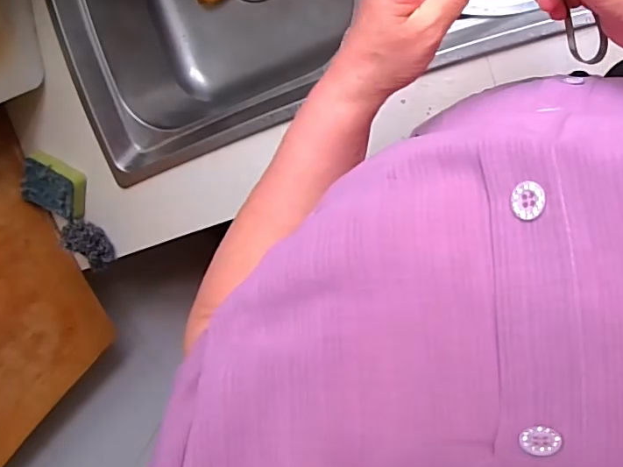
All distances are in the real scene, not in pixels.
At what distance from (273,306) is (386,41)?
17.1 centimetres

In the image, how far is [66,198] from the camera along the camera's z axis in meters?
0.71

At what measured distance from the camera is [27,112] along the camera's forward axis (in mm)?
705

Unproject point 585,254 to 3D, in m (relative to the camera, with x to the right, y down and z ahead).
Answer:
(0.098, 0.008, 0.175)

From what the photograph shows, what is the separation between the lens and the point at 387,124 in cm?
56.2

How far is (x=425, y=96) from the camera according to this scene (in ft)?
1.75

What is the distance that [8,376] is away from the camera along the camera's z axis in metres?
0.68

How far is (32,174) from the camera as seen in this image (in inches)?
27.61

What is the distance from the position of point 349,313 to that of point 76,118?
594 millimetres

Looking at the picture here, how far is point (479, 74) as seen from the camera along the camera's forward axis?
0.50 metres

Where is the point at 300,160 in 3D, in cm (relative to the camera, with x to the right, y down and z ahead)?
(-0.8, -4.7, 35.2)

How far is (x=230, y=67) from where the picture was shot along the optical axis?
2.527 feet

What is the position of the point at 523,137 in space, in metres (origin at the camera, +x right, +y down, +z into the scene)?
(0.081, -0.038, 0.194)

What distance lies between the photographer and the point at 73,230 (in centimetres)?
70.9
